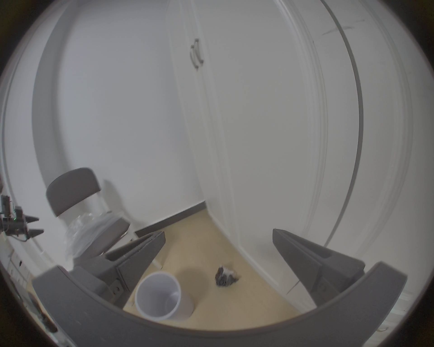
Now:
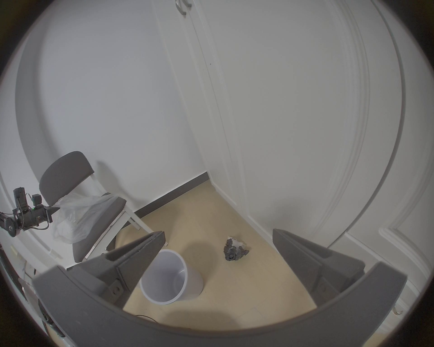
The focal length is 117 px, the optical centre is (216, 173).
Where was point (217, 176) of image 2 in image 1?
[213, 206]
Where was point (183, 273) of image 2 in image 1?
[175, 295]
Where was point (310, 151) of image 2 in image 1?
[281, 206]
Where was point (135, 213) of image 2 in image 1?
[135, 233]
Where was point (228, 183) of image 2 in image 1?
[223, 216]
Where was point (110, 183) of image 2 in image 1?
[114, 202]
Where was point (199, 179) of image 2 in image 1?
[197, 207]
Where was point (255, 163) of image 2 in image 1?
[244, 206]
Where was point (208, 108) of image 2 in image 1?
[210, 154]
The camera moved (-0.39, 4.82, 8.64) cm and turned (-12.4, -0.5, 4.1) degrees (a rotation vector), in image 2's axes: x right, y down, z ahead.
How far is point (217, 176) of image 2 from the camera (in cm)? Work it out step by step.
Match in image 1: (213, 206)
Lens distortion: small
Without the rotation = (213, 206) rotated by (12.4, 0.5, -4.1) degrees = (216, 180)
Disparity in y = 180 − 176 = 4 px, too small to triangulate
Depth ≈ 72.9 cm
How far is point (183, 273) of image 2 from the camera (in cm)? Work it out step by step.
Match in image 1: (175, 295)
Lens distortion: too large to triangulate
Depth ≈ 51.2 cm
